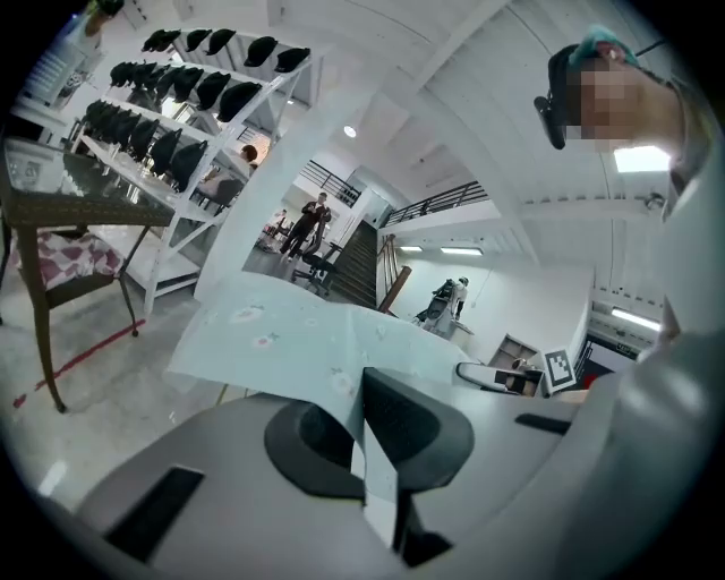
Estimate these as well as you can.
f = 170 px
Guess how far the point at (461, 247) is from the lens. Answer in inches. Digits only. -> 134.7
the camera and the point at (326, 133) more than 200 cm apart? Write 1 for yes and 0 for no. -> 0
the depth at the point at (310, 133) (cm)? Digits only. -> 104.1
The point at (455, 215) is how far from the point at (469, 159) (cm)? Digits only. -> 159.9
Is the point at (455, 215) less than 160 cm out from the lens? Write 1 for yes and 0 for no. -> 0
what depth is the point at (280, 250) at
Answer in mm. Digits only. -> 3737
